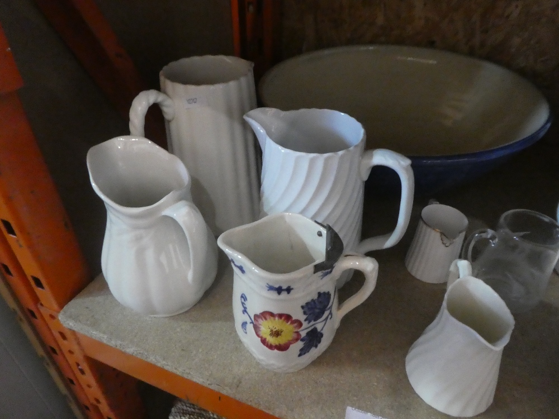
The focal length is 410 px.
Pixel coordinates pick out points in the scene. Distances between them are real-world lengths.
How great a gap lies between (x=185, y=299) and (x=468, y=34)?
27.4 inches

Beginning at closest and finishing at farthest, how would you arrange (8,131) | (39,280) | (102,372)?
(8,131) → (39,280) → (102,372)

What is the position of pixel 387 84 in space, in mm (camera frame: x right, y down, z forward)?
(208, -241, 784)

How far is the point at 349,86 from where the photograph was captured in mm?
778

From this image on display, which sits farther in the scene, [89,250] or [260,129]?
[89,250]

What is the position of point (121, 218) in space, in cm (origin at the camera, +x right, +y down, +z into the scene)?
(-16, 1, 42)

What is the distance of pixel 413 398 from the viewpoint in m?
0.42

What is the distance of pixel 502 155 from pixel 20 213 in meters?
0.56

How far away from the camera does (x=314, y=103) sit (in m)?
0.74

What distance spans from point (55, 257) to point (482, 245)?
572 mm

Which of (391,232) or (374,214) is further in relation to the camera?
(374,214)

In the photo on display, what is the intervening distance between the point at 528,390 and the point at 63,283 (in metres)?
0.55

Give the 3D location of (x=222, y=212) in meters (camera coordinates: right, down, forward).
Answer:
(-0.08, 0.00, 0.56)

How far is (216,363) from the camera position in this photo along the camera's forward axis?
45 centimetres

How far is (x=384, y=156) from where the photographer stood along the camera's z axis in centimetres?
43

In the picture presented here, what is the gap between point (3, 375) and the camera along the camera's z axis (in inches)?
24.7

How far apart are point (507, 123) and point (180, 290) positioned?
56 cm

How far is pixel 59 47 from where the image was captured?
22.7 inches

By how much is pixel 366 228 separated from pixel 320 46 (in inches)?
17.3

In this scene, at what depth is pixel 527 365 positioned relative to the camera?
448mm

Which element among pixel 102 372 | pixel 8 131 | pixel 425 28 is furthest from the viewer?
pixel 425 28

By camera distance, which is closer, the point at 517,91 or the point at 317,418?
the point at 317,418

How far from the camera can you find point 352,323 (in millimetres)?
494
